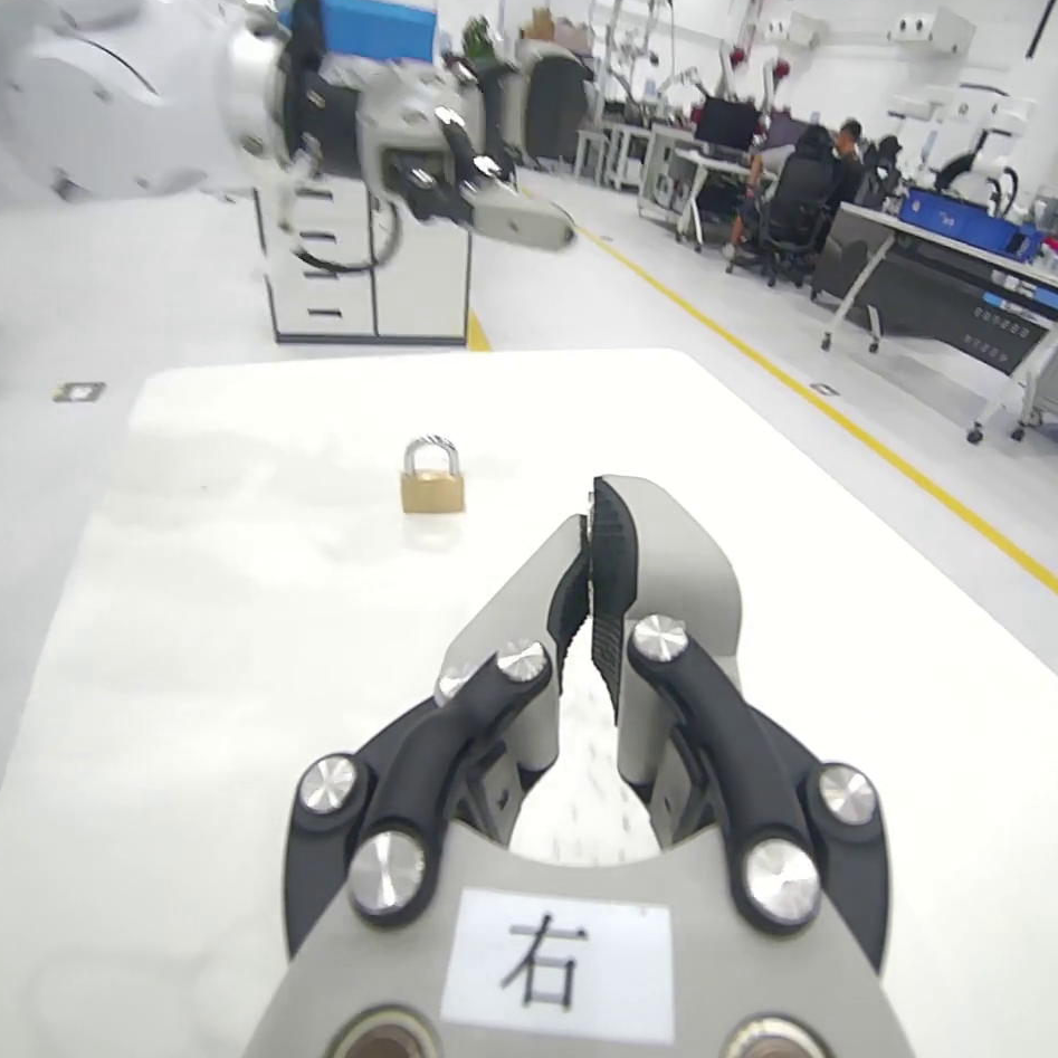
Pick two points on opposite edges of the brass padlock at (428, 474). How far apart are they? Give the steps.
Actual size ≈ 4.3 cm
Edges: (401, 474), (461, 474)
Apparent size = 461 - 401 = 60 px
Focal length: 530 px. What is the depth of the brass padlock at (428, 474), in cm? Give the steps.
Distance = focal length × actual size / apparent size = 530 × 4.3 / 60 = 38.0 cm
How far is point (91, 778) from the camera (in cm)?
22.7
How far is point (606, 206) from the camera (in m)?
5.716
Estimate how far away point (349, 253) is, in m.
1.840
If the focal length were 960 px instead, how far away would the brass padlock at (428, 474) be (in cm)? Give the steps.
Distance = focal length × actual size / apparent size = 960 × 4.3 / 60 = 68.8 cm
